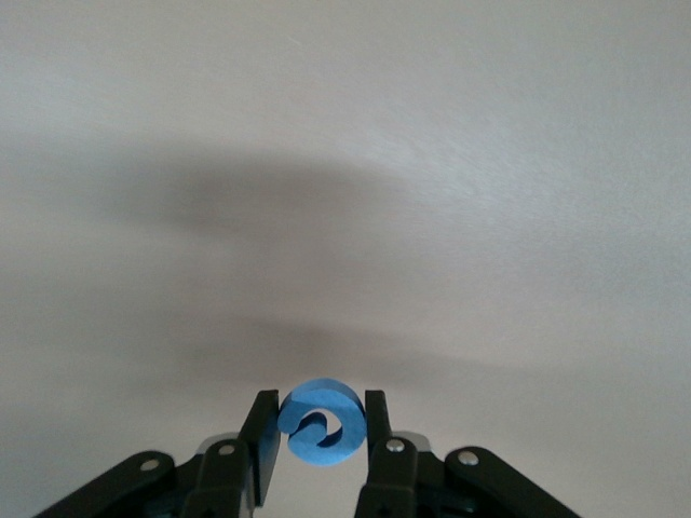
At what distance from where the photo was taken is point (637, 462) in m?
0.220

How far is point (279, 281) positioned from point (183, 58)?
110 mm

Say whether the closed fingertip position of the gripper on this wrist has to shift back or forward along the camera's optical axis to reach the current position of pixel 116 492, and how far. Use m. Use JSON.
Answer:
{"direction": "back", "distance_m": 0.067}

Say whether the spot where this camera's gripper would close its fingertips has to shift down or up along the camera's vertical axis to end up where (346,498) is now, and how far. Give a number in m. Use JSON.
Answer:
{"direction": "down", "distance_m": 0.070}

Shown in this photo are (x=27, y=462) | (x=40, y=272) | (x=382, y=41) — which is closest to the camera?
(x=382, y=41)

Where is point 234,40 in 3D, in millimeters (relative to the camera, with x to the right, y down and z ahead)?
(-50, -98, 184)

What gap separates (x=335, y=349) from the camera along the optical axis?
21.1 centimetres

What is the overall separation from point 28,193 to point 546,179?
9.68 inches

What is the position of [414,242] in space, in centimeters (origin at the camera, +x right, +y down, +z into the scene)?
(3.2, -0.9, 20.0)

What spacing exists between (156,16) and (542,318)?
228 millimetres

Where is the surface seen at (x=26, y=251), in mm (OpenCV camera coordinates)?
(-158, -4, 204)

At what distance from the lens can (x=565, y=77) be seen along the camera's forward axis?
18.5 centimetres

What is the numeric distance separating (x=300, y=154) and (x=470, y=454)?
0.142 metres

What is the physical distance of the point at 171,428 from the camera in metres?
0.221

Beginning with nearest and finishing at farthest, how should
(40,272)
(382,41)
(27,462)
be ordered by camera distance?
(382,41), (40,272), (27,462)

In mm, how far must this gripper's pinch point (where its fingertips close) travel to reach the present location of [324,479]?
85

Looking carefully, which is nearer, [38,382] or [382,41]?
[382,41]

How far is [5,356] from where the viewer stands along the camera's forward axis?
214mm

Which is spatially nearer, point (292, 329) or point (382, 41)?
point (382, 41)

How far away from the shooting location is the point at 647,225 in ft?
0.644

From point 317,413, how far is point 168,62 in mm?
165

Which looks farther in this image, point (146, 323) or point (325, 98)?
point (146, 323)

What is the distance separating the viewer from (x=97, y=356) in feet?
0.701

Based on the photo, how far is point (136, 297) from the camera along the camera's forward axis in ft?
0.680

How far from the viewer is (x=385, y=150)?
192 mm

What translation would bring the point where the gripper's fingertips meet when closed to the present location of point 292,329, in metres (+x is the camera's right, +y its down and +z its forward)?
(-0.017, -0.025, 0.045)

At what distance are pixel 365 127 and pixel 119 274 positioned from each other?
0.139 meters
